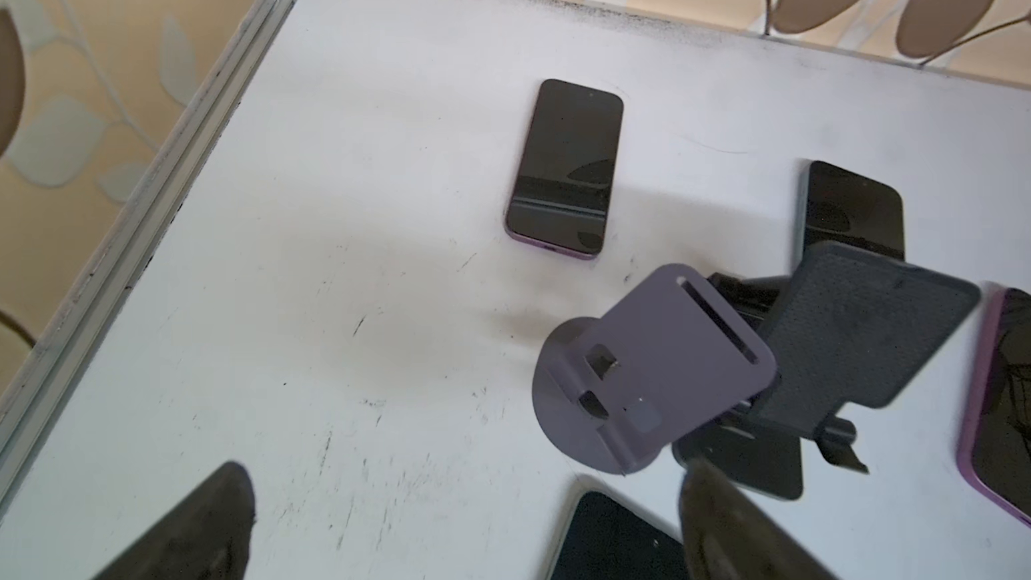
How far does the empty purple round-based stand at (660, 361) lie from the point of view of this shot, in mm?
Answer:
Roughly 199 mm.
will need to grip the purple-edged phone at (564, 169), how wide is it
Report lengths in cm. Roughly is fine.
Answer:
Roughly 7 cm.
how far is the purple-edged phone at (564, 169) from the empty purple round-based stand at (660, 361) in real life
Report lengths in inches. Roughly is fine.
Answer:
Roughly 7 in.
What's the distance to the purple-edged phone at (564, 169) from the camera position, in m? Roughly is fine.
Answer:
Roughly 0.34 m.
